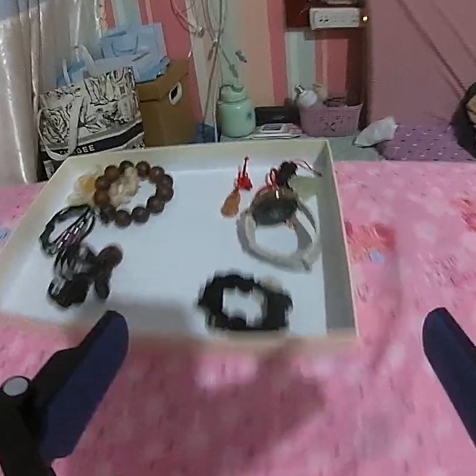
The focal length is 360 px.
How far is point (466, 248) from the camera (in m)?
0.284
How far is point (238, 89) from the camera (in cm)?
103.3
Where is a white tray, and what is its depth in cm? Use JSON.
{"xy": [173, 253], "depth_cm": 31.9}
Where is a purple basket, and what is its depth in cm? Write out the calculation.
Location: (332, 118)
Endpoints: (300, 117), (359, 117)
Size in pixels = 359 - 300 = 59 px
Actual size ≈ 17.8 cm
Distance from the camera = focal length × actual size / size in pixels = 360 × 17.8 / 59 = 108.6 cm
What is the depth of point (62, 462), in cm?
16.8
